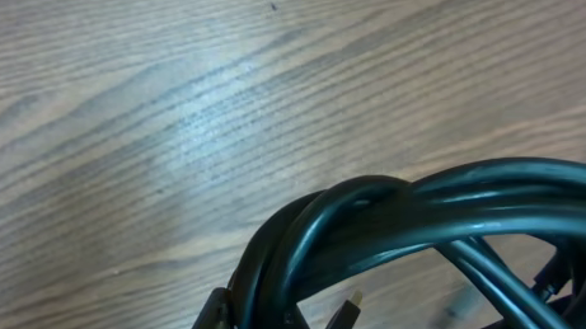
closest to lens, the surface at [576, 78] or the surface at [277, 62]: the surface at [277, 62]
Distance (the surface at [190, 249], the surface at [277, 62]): 5.7 in
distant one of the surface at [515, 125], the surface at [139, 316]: the surface at [515, 125]
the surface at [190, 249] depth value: 10.7 in
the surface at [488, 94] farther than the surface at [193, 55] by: 3.1 in
